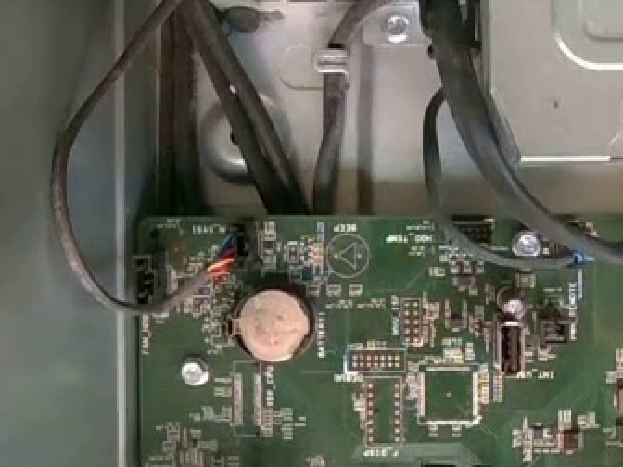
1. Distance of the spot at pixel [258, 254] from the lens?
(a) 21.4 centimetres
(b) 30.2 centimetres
(a)
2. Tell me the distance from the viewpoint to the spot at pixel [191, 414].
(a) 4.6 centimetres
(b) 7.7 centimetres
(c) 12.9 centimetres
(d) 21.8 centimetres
(d)
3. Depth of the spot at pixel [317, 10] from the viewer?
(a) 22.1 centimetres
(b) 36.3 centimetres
(a)
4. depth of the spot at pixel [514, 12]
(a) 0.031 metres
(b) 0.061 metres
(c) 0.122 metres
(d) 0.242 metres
(c)
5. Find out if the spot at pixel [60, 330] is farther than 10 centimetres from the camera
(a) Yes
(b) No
(a)
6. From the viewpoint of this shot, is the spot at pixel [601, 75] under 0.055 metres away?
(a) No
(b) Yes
(a)
